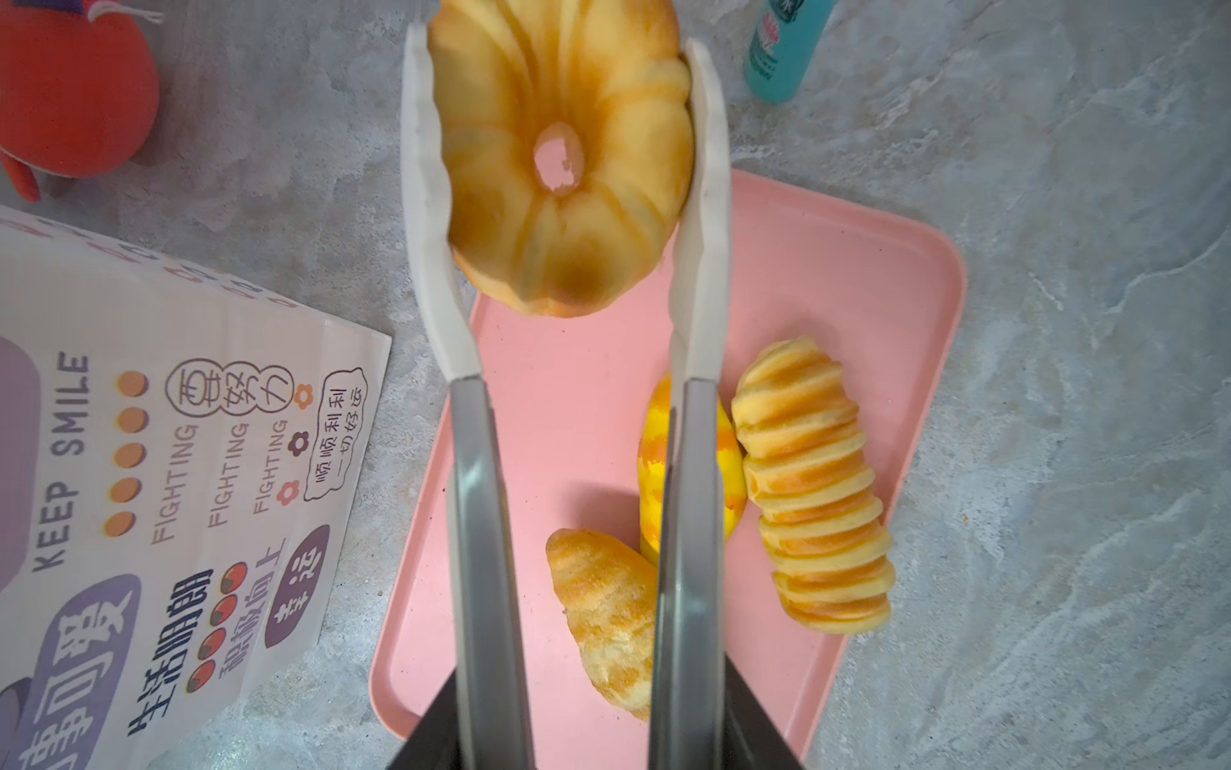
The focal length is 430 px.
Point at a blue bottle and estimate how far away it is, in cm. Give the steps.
Position in the image: (792, 54)
Edges: (755, 30), (811, 55)
Size in pixels = √((811 - 755)² + (55 - 30)²) = 61 px
Real size ≈ 3.2 cm
Distance = focal length · real size / size in pixels = 430 · 3.2 / 61 = 22.6 cm
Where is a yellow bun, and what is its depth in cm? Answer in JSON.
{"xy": [540, 65], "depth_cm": 10.2}
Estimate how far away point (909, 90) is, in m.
0.252
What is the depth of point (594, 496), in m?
0.275
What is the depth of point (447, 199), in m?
0.085
